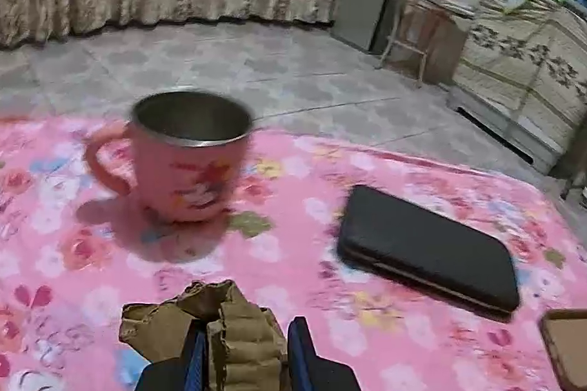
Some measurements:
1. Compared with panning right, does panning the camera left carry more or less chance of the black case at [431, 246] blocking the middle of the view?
less
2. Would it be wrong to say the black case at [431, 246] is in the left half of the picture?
yes
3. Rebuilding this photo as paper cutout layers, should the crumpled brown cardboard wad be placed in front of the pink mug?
yes
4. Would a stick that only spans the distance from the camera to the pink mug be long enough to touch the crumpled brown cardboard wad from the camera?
yes
